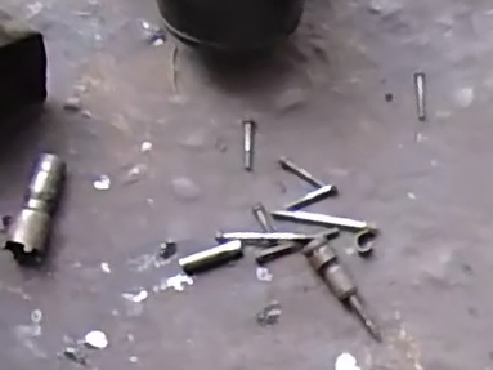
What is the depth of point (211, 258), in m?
0.621
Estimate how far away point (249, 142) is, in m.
0.658
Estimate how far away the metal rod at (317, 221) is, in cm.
63.0
